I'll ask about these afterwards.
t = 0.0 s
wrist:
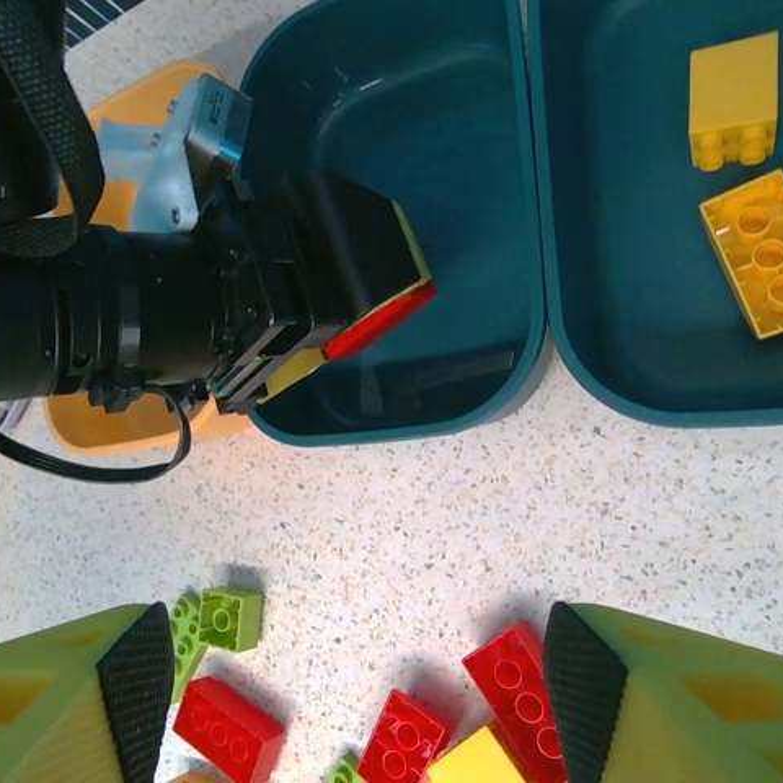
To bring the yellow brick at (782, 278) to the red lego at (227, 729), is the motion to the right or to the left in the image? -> left
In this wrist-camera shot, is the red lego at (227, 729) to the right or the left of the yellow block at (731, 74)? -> left
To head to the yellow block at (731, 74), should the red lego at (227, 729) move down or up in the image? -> up
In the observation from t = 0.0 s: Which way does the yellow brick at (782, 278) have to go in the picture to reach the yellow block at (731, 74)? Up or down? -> up
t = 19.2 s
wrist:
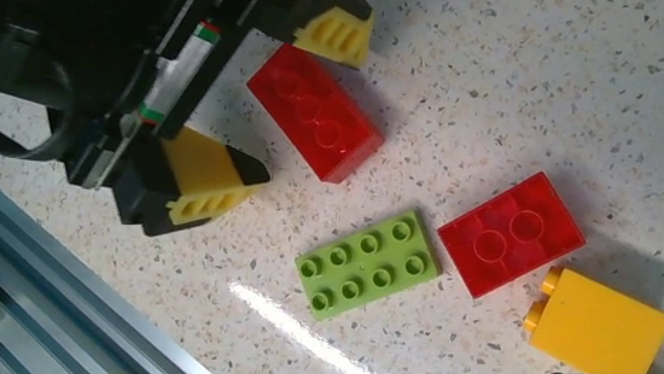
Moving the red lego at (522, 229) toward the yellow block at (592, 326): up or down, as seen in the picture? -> down
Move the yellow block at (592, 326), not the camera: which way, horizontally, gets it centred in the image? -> left
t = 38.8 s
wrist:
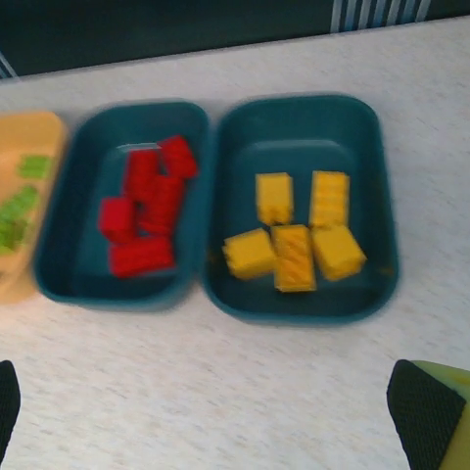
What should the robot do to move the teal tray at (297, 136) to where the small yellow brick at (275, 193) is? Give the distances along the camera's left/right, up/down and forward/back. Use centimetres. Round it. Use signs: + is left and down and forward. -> [4, 7, -5]
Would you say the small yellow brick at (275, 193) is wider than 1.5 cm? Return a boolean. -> true
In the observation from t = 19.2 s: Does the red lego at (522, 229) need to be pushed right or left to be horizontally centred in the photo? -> left
